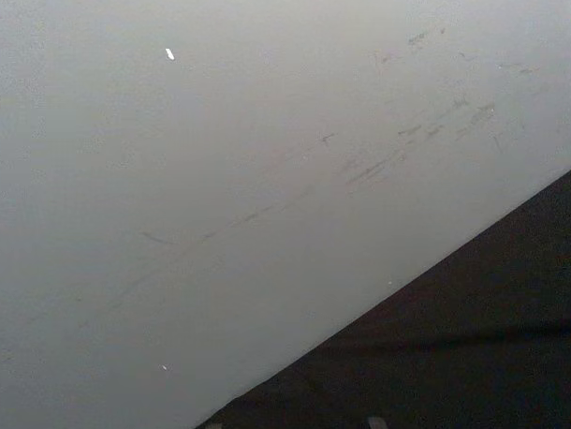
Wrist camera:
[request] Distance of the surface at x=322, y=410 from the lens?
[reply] 27.2 centimeters
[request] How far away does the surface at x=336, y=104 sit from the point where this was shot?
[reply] 38.8 centimeters
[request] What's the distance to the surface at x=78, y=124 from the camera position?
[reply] 31.3 centimeters
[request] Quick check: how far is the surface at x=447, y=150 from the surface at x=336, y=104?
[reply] 16.2 centimeters
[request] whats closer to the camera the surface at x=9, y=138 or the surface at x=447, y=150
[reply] The surface at x=9, y=138
